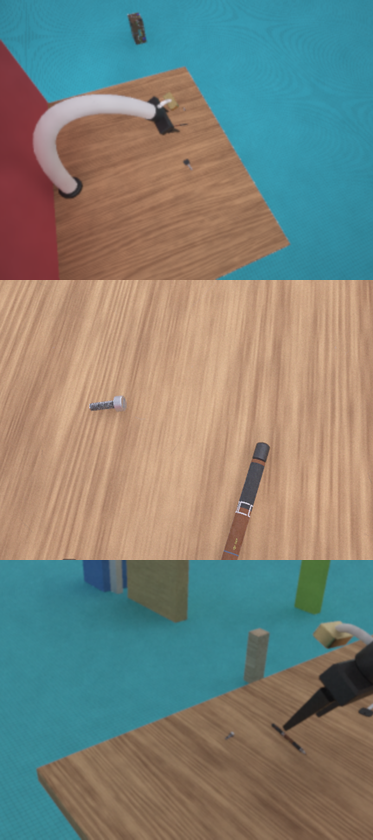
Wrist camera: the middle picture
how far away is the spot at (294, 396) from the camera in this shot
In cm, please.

Roughly 21.5 cm.

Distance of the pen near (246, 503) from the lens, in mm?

Roughly 190 mm.

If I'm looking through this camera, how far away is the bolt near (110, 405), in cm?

Roughly 23.4 cm.

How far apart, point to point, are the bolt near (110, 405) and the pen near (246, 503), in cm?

Roughly 10.0 cm.

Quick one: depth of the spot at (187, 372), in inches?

Roughly 9.4 in.

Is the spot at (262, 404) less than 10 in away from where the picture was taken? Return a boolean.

True

